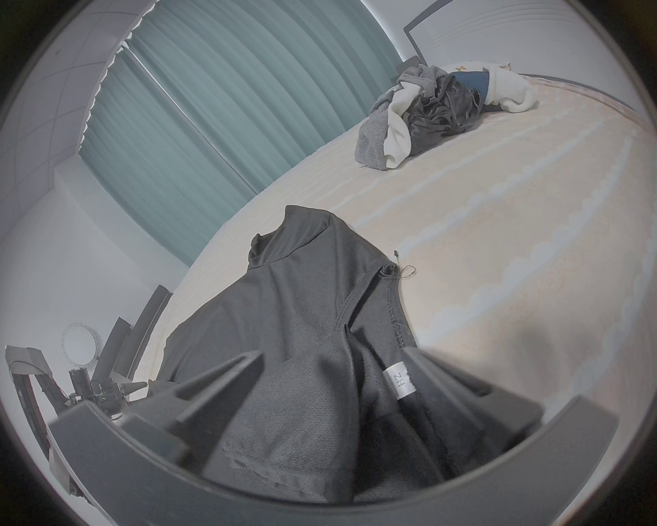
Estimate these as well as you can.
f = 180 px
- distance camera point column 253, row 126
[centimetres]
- 121.4 cm
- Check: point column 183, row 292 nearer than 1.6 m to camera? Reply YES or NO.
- YES
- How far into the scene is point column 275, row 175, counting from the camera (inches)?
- 59.9 in
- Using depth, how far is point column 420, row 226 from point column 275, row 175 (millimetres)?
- 1675 mm
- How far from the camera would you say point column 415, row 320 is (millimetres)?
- 110 mm
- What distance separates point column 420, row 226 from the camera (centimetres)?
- 15.7 cm
